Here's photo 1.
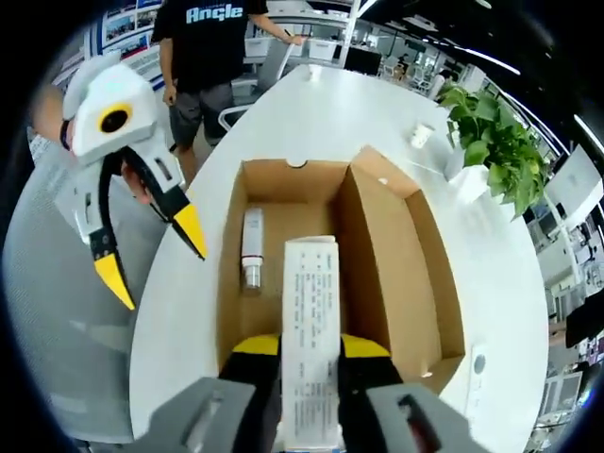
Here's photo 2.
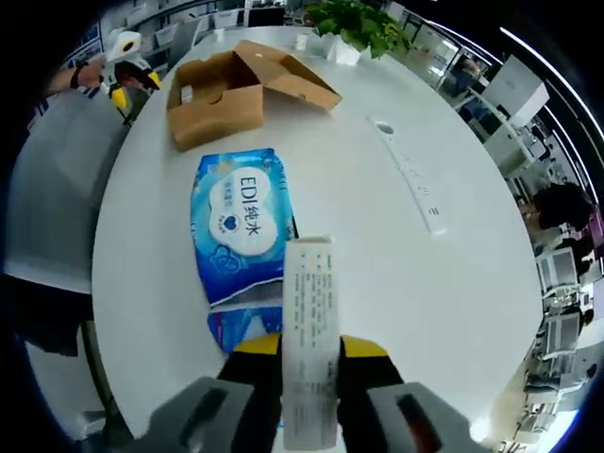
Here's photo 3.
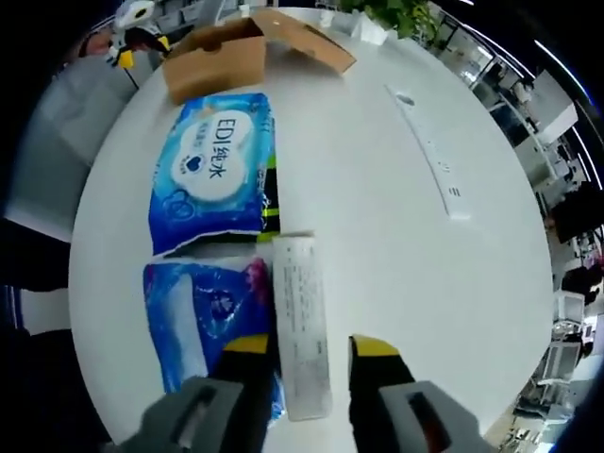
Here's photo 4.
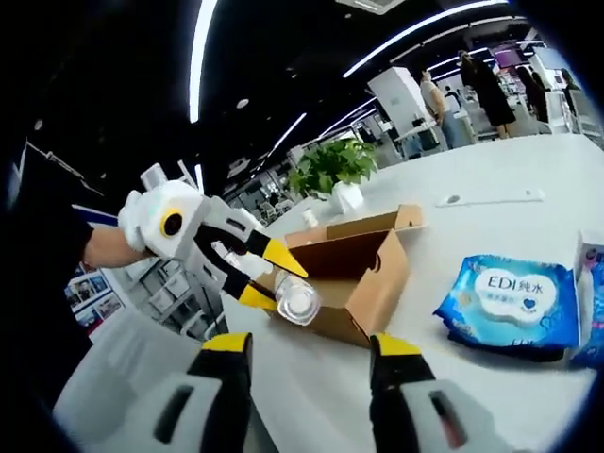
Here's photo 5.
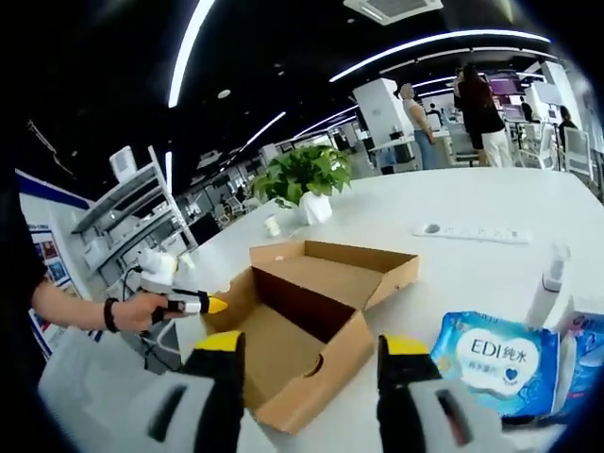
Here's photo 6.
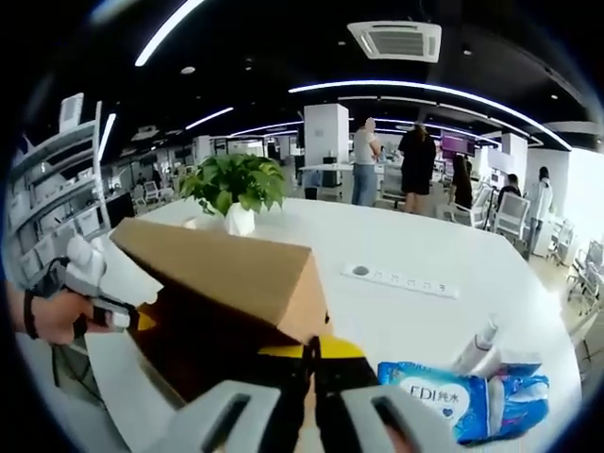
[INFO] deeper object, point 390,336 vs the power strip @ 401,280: power strip @ 401,280
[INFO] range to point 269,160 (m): 0.622
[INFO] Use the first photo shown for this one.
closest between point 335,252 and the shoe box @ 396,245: point 335,252
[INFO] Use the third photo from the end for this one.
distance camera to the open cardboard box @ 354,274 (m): 0.402
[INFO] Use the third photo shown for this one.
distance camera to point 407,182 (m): 0.217
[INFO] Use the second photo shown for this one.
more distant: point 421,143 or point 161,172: point 421,143
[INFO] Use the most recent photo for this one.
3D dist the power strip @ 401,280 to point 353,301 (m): 0.144
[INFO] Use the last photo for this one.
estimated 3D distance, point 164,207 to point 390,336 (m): 1.691
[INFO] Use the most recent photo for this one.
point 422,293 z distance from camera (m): 0.387
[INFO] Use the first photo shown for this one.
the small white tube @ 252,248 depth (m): 0.249
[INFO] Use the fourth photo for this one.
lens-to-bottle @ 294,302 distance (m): 0.137
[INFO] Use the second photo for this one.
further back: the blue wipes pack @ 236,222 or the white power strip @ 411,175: white power strip
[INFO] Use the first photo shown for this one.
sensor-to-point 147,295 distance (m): 0.220
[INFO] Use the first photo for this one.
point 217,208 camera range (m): 0.309
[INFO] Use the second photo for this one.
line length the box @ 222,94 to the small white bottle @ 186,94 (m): 0.205
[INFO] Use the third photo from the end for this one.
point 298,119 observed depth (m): 4.538
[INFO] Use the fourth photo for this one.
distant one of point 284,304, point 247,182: point 247,182
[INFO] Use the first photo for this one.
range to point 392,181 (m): 0.317
